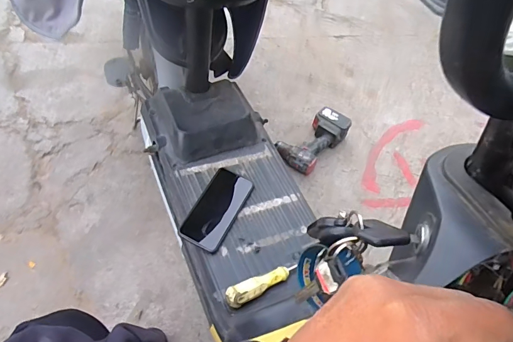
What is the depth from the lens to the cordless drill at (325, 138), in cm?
119.3
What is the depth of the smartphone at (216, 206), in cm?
68.1
